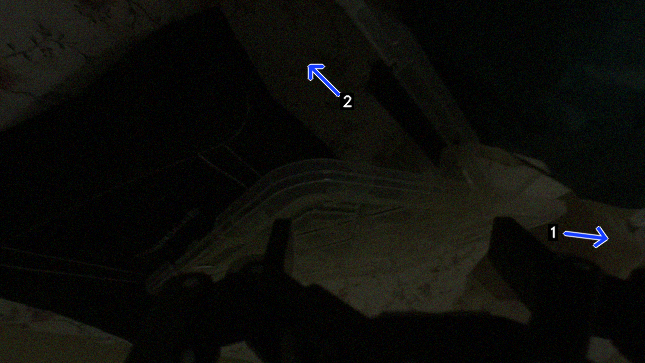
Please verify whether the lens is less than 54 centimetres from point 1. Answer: nope
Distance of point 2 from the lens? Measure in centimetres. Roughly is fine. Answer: 48 centimetres
